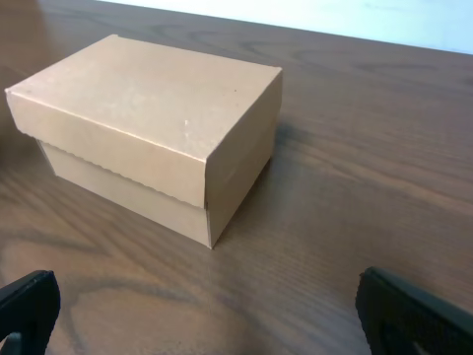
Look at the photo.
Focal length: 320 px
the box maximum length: 22 centimeters
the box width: 15 centimeters
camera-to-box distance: 22 centimeters
